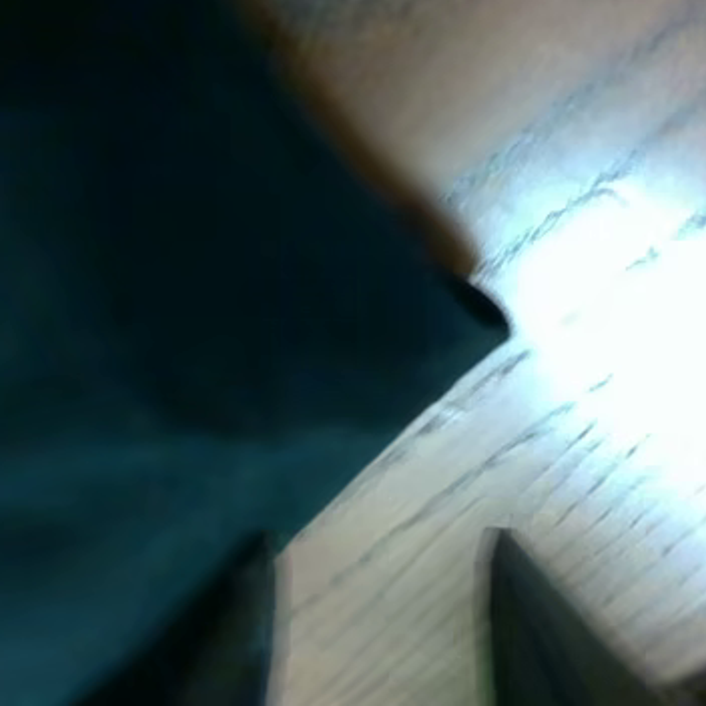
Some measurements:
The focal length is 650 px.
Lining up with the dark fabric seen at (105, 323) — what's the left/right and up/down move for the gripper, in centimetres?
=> Just 4.9cm left and 2.6cm up.
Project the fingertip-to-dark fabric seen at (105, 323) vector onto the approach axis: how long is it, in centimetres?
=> The dark fabric seen at (105, 323) is 3.4cm ahead.
